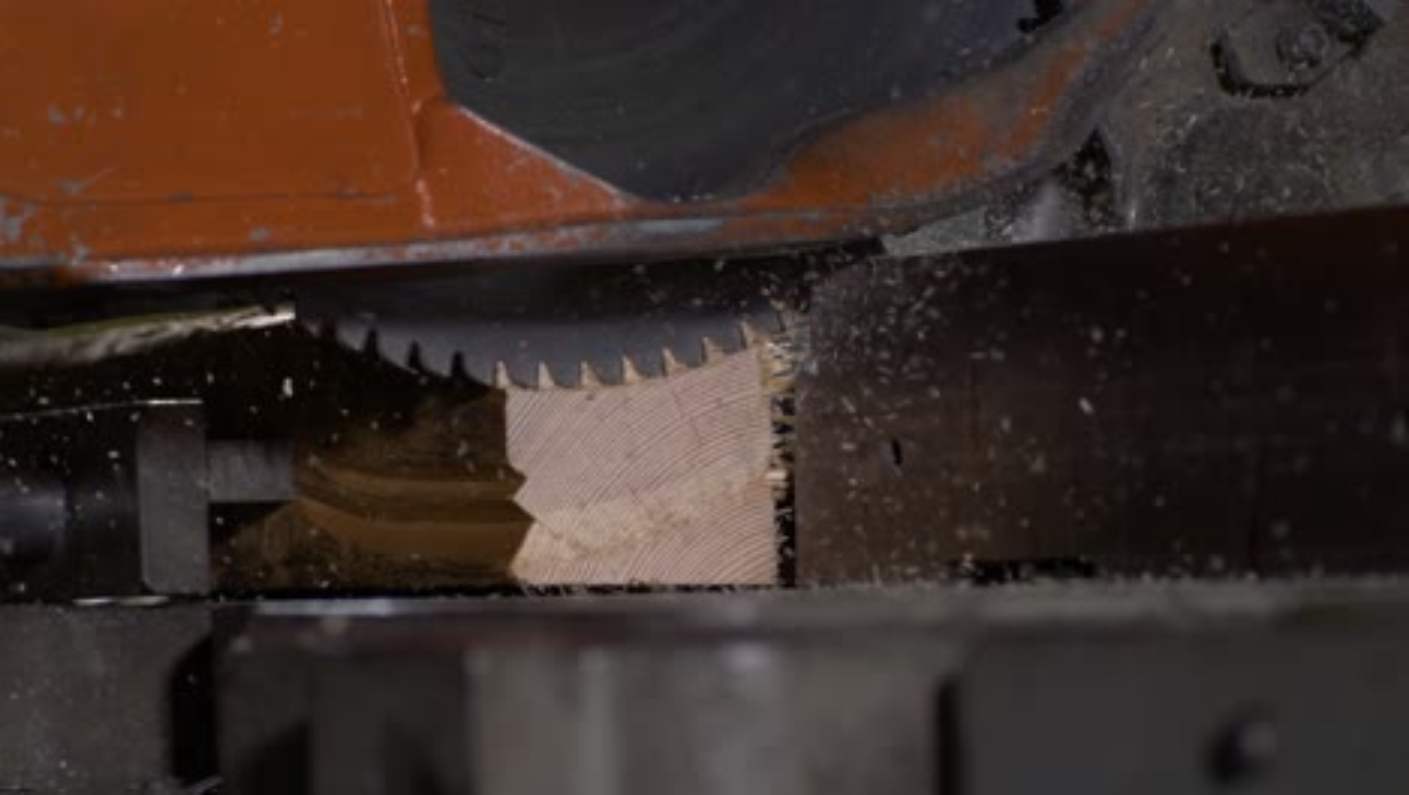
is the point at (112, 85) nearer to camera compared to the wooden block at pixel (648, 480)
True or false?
true
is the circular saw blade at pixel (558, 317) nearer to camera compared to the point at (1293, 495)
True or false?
false
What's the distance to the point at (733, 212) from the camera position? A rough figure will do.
roughly 0.89 meters
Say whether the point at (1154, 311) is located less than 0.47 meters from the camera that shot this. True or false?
false
